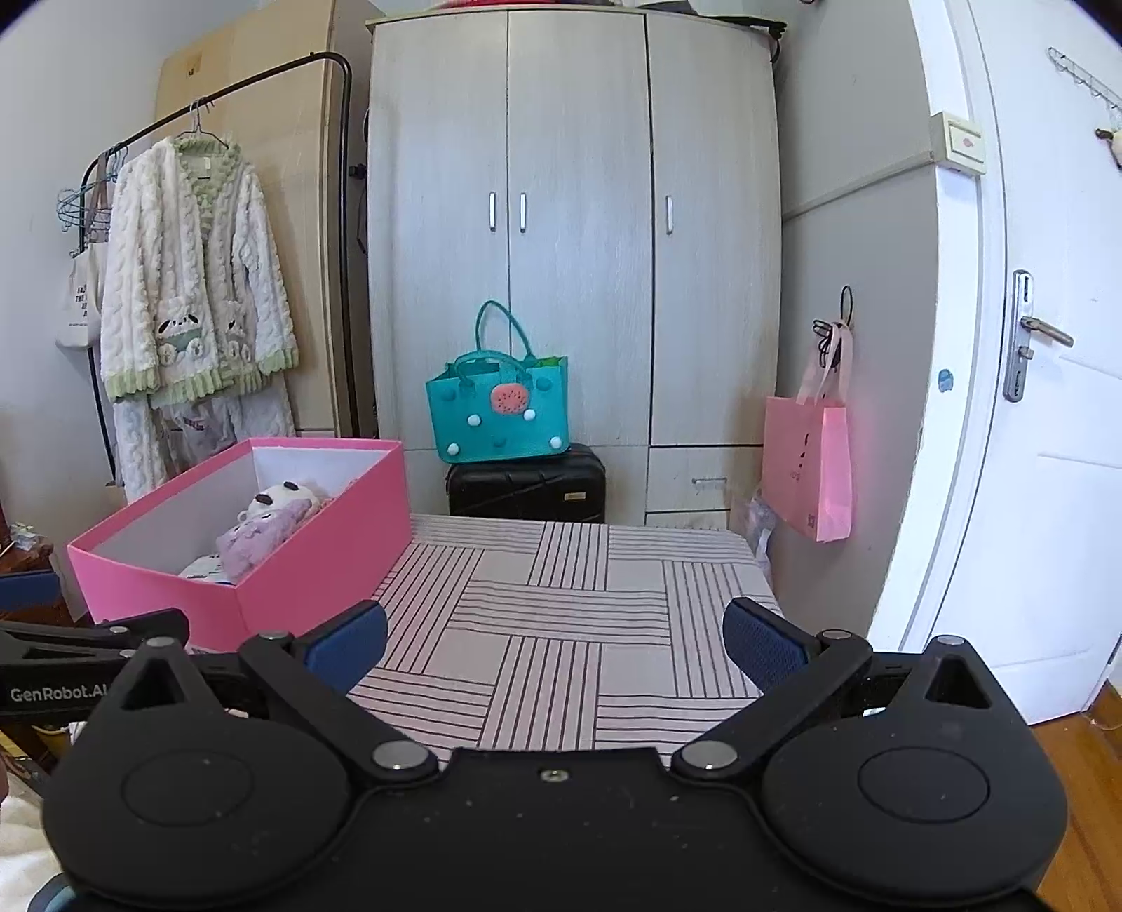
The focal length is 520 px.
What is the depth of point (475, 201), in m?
1.112
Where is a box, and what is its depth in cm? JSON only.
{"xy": [323, 562], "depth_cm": 35.1}
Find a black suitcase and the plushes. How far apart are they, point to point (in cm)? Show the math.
Black suitcase: pixel (526, 485), depth ≈ 113.0 cm
Plushes: pixel (271, 523), depth ≈ 40.4 cm
Difference across the image ≈ 19.0 cm
Depth difference = 113.0 - 40.4 = 72.6 cm
Total distance = √(difference across the image² + depth difference²) = √(19.0² + 72.6²) = 75.0 cm
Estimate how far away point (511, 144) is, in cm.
106.0
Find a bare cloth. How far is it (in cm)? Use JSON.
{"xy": [562, 618], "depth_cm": 42.5}
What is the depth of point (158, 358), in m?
0.860
